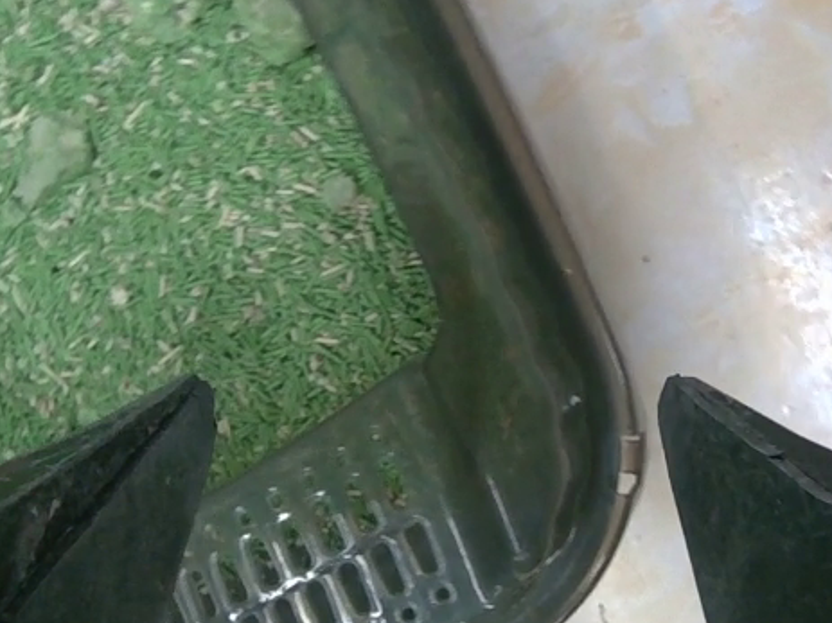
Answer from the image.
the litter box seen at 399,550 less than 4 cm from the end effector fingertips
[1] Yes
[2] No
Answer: [2]
